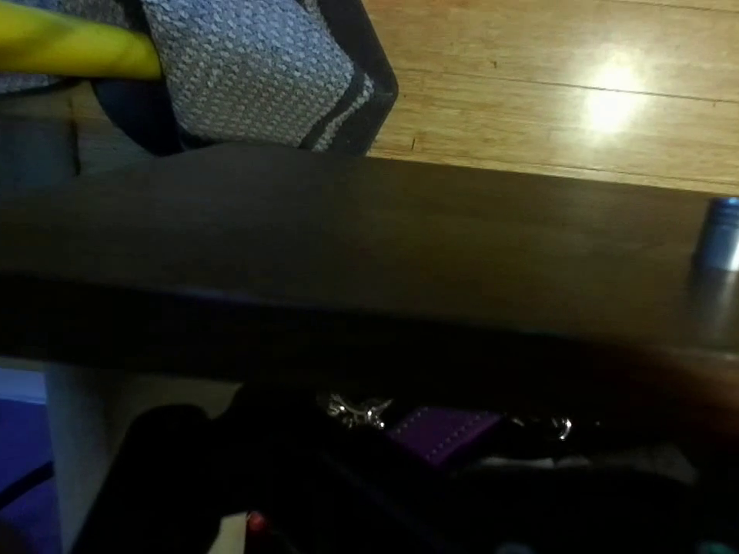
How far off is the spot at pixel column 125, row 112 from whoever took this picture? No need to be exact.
About 988 millimeters.

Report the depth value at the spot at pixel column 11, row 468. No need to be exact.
About 966 millimeters.

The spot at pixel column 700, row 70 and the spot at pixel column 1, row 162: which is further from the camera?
The spot at pixel column 1, row 162.

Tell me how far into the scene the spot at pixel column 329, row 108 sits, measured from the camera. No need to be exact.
About 951 millimeters.

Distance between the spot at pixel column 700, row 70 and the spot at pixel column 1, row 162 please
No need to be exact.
About 1252 millimeters.

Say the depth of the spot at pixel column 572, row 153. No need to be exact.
About 978 millimeters.

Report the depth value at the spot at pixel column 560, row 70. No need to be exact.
About 942 millimeters.

